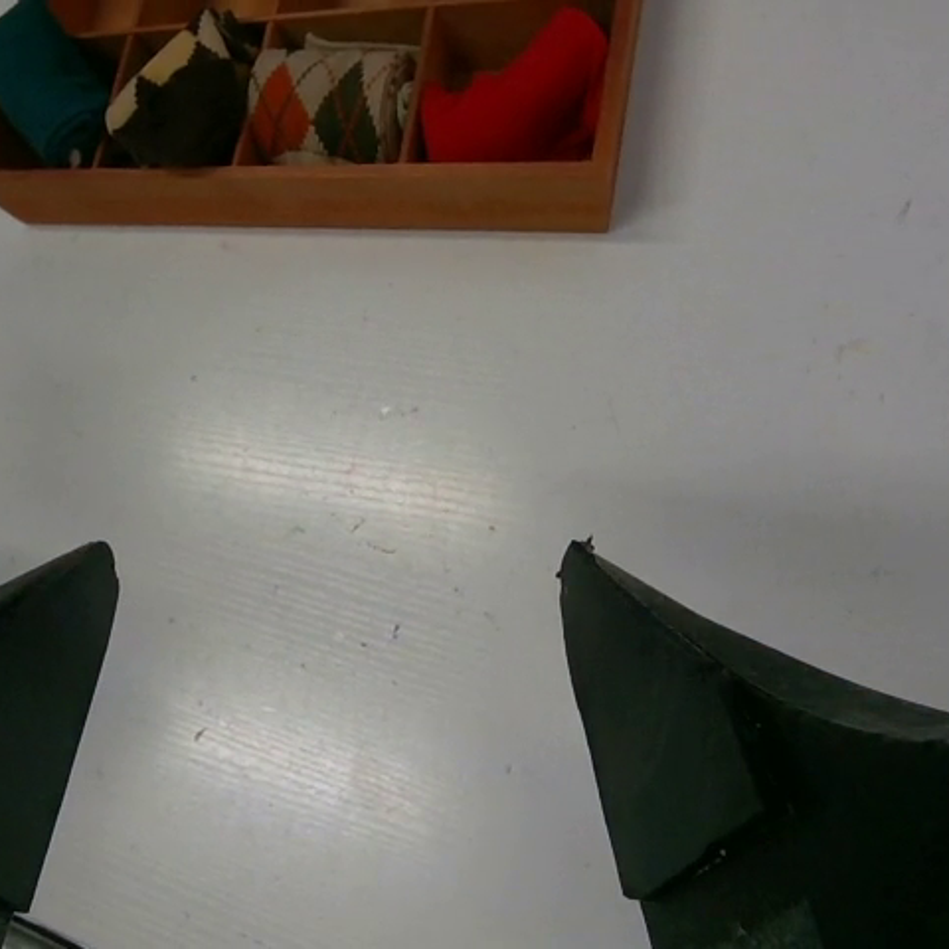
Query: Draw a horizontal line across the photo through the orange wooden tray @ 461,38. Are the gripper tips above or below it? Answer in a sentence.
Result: The gripper tips appear below the orange wooden tray @ 461,38 in the photo.
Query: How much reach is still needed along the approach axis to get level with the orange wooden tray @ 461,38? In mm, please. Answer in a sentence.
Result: Along where the gripper points, the separation between its tips and the orange wooden tray @ 461,38 is 317 mm.
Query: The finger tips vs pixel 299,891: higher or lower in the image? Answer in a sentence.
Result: In the image, the finger tips appear higher than pixel 299,891.
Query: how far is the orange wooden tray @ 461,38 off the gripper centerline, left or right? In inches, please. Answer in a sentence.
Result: The left/right displacement of the orange wooden tray @ 461,38 relative to the tool tip is 2.0 in right.
